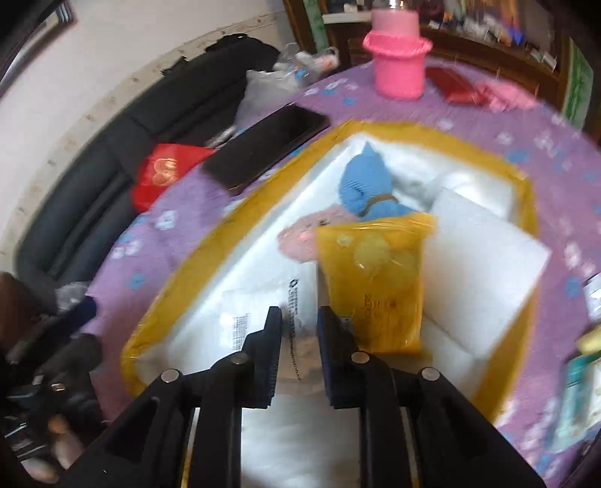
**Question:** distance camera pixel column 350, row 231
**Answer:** I'd estimate 0.121 m.

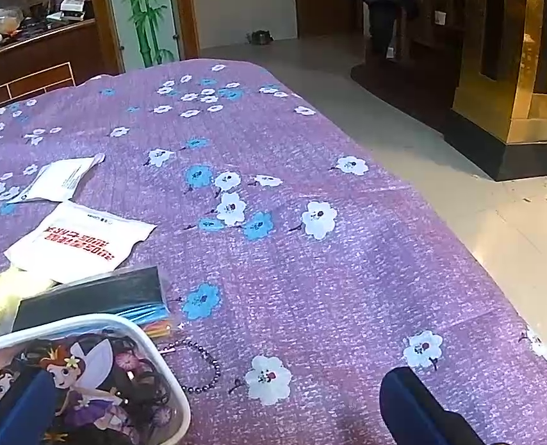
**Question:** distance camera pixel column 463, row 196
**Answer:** I'd estimate 1.653 m.

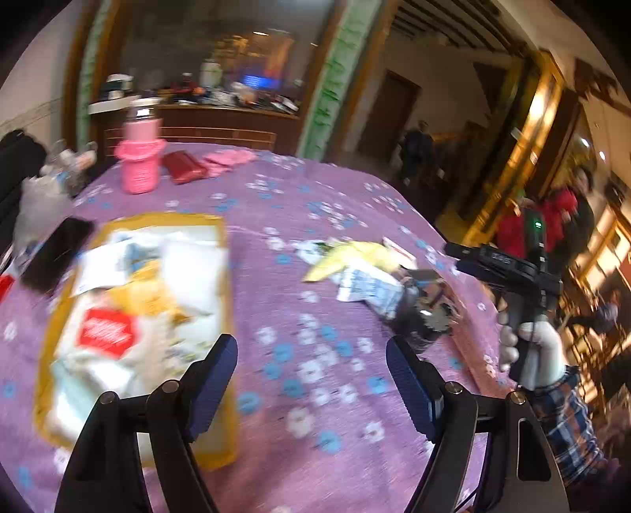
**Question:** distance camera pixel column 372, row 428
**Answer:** I'd estimate 0.198 m.

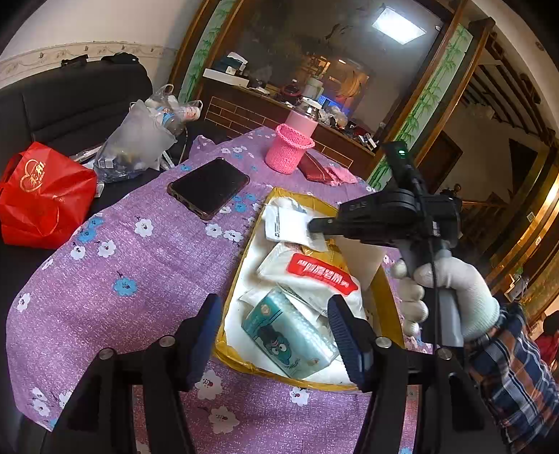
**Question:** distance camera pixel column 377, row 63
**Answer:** I'd estimate 1.037 m.

